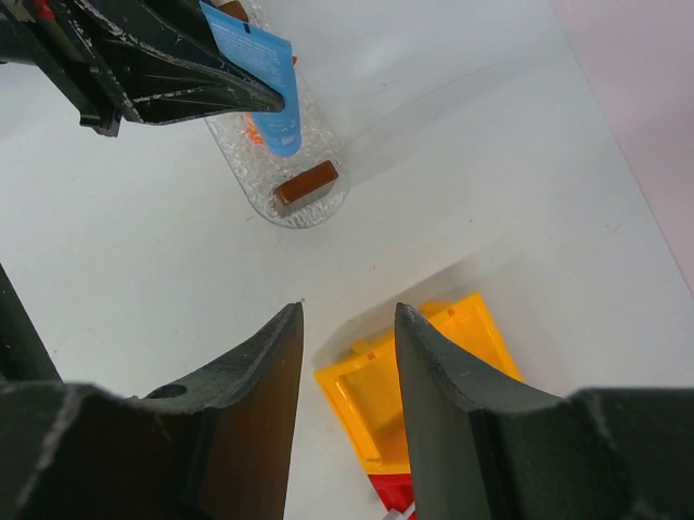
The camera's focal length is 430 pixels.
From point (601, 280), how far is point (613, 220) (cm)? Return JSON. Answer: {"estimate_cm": 7.9}
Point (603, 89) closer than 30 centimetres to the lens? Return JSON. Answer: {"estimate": false}
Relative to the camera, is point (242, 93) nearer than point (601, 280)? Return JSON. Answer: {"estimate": true}
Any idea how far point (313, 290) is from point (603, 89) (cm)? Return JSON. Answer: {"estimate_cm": 43.7}
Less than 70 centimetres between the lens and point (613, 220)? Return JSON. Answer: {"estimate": true}
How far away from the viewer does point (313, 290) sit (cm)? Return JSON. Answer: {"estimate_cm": 46.3}
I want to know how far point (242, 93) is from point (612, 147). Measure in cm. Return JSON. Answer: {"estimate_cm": 50.4}
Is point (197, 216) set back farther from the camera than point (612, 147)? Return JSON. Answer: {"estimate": false}
